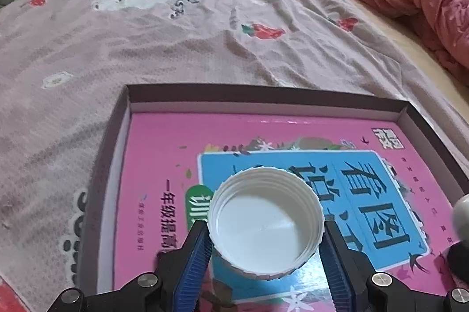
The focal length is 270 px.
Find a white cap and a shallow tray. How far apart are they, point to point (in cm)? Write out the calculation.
White cap: pixel (267, 223), depth ≈ 12.2 cm
Shallow tray: pixel (263, 95), depth ≈ 24.4 cm
Offset in the image plane ≈ 8.6 cm
Depth offset = 24.4 - 12.2 = 12.2 cm
Straight-line distance = sqrt(offset in the image plane^2 + depth offset^2) = sqrt(8.6^2 + 12.2^2) = 14.9 cm
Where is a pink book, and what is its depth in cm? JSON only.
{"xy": [166, 154], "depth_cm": 19.7}
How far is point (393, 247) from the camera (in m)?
0.18
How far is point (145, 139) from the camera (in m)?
0.20
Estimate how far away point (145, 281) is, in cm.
7.5
